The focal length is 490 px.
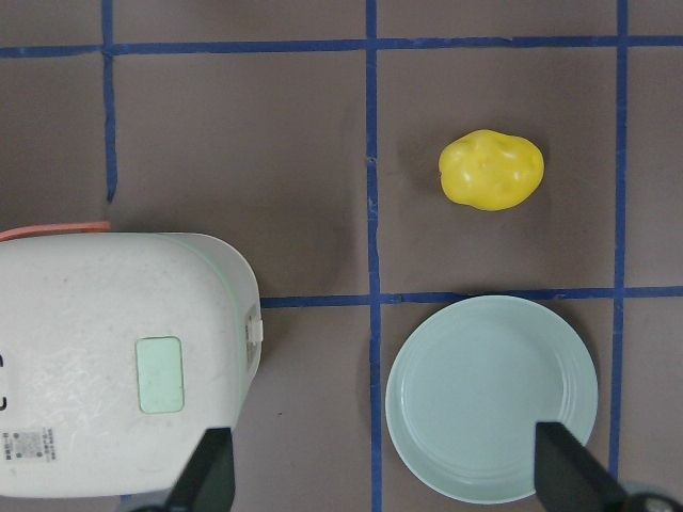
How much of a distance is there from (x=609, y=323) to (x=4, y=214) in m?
0.592

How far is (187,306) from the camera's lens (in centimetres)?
29.4

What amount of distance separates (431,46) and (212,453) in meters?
0.432

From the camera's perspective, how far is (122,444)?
0.293 meters

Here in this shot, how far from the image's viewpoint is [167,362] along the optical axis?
290mm

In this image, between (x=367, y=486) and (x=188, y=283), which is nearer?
(x=188, y=283)

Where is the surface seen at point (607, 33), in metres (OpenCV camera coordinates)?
(0.247, -0.209, 0.467)

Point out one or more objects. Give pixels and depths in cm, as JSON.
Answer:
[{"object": "button", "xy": [160, 376], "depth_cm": 29.0}]

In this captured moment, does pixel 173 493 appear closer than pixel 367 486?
Yes

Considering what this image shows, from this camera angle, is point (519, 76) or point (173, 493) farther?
point (519, 76)

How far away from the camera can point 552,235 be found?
47.7 centimetres

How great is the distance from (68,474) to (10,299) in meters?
0.110

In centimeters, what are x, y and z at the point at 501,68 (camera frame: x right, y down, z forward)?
(14.5, -17.4, 46.7)

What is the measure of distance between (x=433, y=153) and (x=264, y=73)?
17.7 centimetres

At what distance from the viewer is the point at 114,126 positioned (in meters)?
0.462

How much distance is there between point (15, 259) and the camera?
11.42 inches

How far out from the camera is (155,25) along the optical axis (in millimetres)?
457

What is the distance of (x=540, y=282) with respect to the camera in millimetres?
480
